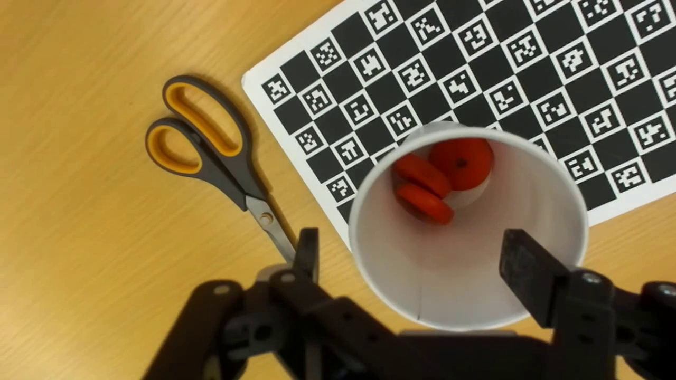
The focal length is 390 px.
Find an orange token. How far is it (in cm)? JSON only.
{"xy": [461, 156], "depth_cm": 23.7}
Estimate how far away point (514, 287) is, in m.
0.15
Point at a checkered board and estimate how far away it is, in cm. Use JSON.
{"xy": [550, 70], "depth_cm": 22.3}
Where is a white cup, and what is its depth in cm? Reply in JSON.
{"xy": [425, 263], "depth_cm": 20.8}
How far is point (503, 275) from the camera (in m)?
0.16
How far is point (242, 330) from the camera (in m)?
0.11
